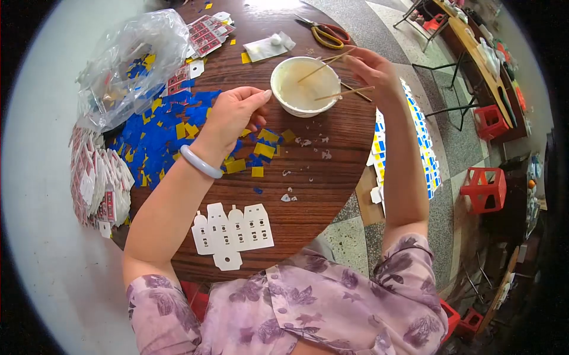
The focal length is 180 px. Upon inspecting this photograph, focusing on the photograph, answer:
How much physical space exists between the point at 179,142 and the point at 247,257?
26.6 centimetres

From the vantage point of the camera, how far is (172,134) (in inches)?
13.04

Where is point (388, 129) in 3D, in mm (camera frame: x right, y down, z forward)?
(185, -77, 266)

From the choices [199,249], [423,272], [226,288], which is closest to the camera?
[423,272]

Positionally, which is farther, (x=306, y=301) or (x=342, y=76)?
(x=342, y=76)

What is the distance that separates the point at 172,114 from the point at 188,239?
26.8 centimetres

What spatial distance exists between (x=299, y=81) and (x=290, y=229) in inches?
11.11

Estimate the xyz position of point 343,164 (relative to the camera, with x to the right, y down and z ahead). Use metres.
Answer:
(0.118, -0.018, 0.329)

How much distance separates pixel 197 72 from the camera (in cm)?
34.6

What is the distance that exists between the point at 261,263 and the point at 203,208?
151mm

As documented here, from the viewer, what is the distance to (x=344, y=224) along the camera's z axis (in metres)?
1.011

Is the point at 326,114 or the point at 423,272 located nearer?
the point at 423,272

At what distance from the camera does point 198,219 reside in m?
0.315

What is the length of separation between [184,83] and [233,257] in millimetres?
391

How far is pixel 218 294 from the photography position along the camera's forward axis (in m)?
0.238

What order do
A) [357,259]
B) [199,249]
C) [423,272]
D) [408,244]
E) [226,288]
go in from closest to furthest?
1. [423,272]
2. [408,244]
3. [226,288]
4. [199,249]
5. [357,259]

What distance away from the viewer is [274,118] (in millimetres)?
333

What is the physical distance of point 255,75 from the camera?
1.150ft

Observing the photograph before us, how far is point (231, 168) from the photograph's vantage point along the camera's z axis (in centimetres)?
32.6

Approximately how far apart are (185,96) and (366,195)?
61.3cm

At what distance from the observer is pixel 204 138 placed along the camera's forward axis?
225mm

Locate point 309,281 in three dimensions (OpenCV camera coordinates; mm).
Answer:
(50, 187, 274)

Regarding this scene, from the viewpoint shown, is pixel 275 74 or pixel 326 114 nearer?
pixel 275 74
